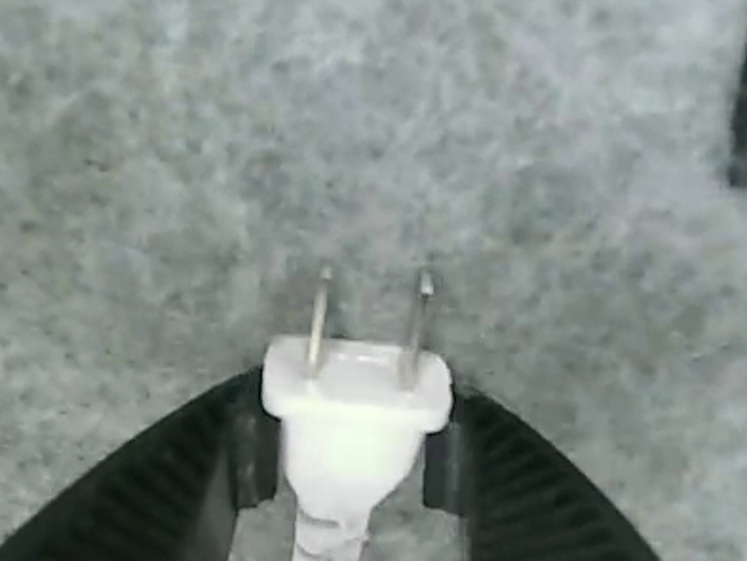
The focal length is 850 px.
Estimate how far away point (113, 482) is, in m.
0.098
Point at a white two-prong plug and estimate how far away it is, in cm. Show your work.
Position in the image: (356, 404)
Edge pixels: (281, 439), (449, 410)
Size in pixels = sqrt((449 - 281)^2 + (439 - 410)^2) = 170 px
True size ≈ 2.2 cm
Depth = focal length * true size / size in pixels = 850 * 2.2 / 170 = 11.0 cm
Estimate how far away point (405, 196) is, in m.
0.113
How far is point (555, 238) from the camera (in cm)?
11.4
